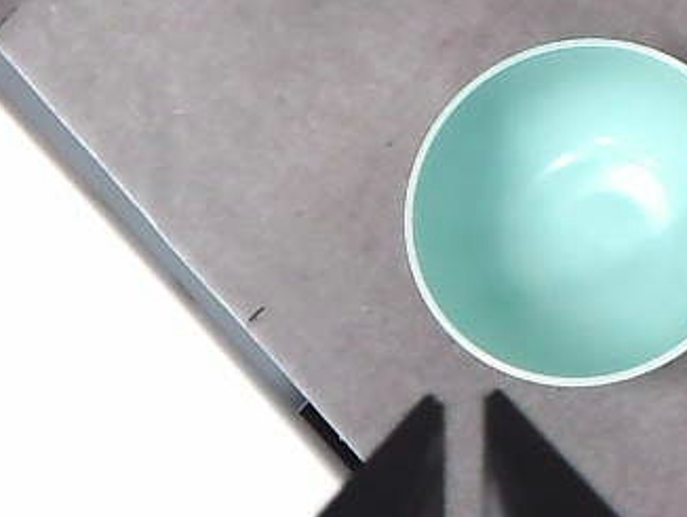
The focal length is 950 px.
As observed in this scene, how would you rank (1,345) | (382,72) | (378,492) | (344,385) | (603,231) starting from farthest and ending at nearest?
(1,345), (382,72), (344,385), (603,231), (378,492)

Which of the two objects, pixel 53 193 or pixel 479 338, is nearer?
pixel 479 338

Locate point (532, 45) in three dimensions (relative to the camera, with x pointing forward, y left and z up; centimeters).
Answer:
(38.9, -7.9, 9.0)

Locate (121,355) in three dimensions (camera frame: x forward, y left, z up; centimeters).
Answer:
(43.1, 9.5, -4.1)

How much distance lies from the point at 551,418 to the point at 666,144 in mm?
111

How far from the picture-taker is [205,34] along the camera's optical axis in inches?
17.97

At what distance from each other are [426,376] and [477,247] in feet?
0.19

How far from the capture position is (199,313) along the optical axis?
0.42 m

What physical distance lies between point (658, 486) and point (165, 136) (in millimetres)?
265

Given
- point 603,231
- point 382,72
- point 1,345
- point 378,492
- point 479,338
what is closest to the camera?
point 378,492

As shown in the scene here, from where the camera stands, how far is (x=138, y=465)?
0.41 metres

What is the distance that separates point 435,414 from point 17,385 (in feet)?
1.19

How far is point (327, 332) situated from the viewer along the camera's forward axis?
0.40 m

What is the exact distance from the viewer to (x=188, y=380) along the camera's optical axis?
16.33 inches

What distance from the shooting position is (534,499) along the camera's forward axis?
0.09 metres

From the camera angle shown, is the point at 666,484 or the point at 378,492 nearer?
the point at 378,492

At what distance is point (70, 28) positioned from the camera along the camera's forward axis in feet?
1.61

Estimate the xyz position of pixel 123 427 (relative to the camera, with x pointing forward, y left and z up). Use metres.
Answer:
(0.421, 0.091, -0.070)

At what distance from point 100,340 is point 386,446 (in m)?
0.35

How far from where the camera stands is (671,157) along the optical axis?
13.37 inches

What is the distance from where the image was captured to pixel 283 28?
0.44 metres

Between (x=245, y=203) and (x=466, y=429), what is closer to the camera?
(x=466, y=429)

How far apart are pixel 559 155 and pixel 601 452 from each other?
0.11 meters
